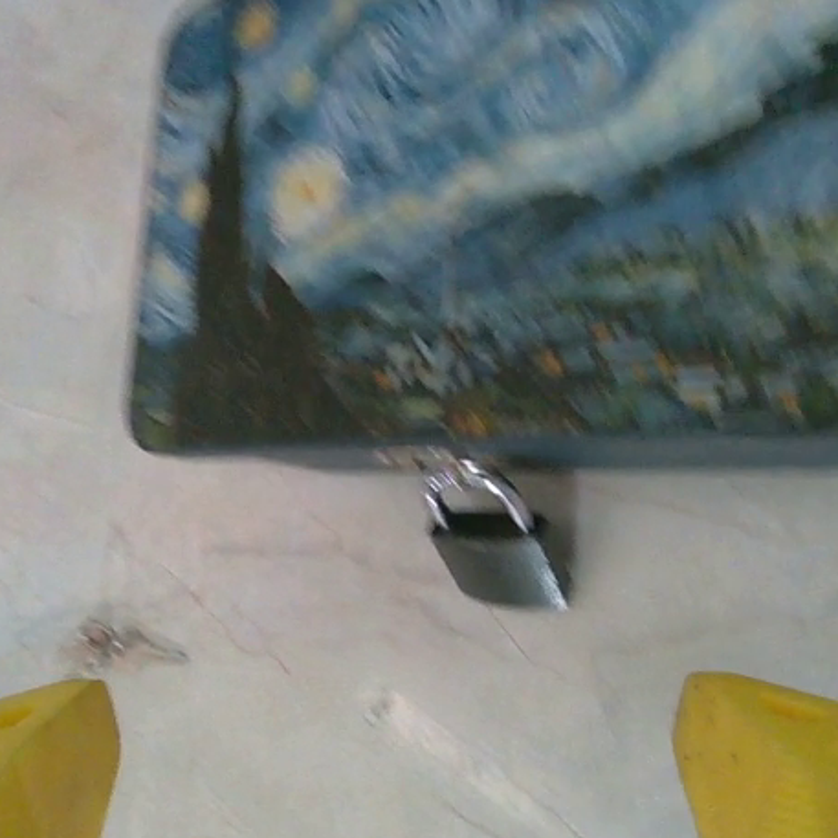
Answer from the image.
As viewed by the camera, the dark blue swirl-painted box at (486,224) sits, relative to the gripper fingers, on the right.
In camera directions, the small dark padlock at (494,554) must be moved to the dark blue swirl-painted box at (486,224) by 0.008 metres left, 0.070 metres up and 0.041 metres back.
